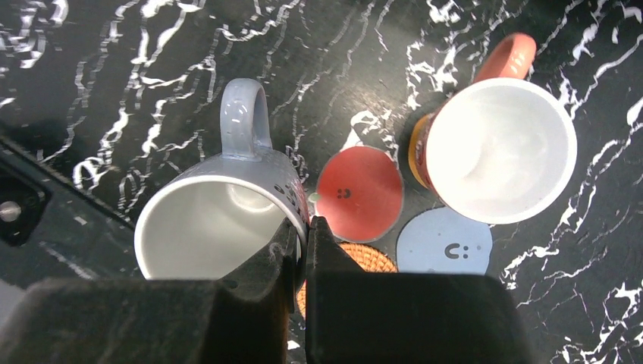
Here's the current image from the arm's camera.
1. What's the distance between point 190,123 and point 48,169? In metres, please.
It's about 0.15 metres.
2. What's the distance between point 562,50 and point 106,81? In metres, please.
It's about 0.40 metres.
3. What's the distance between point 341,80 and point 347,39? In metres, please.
It's about 0.04 metres.
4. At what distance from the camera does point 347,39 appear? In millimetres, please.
It's roughly 284 millimetres from the lens.
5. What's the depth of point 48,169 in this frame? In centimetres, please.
Around 32 centimetres.
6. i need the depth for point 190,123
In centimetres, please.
The camera is 30 centimetres from point 190,123.
